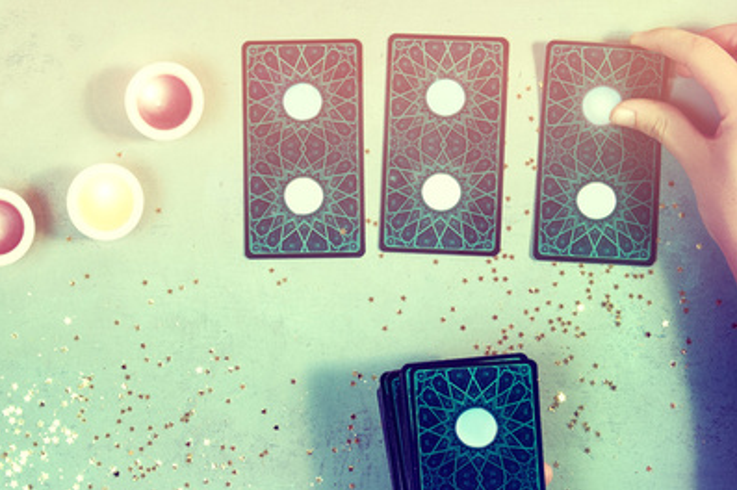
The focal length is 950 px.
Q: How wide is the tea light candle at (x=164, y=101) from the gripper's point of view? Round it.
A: Roughly 4cm.
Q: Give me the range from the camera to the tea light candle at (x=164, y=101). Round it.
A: Roughly 47cm.
